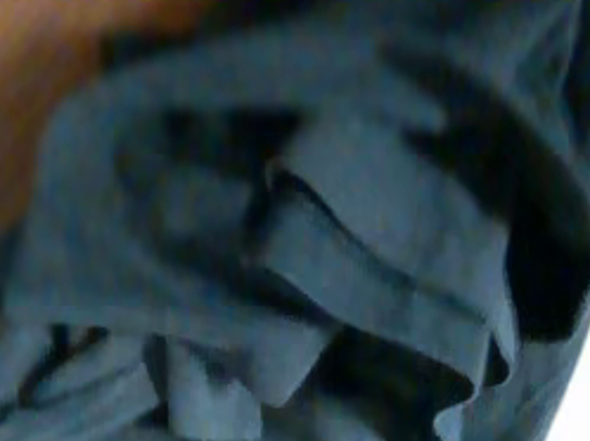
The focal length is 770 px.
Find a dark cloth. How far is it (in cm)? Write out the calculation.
Location: (235, 416)
Edges: (43, 144), (546, 429)
Size in pixels = sqrt((546 - 43)^2 + (429 - 144)^2) = 578 px
True size ≈ 19.8 cm
Depth = focal length * true size / size in pixels = 770 * 19.8 / 578 = 26.4 cm
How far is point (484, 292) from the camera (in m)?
0.235
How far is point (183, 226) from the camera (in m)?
0.241
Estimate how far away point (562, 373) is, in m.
0.265
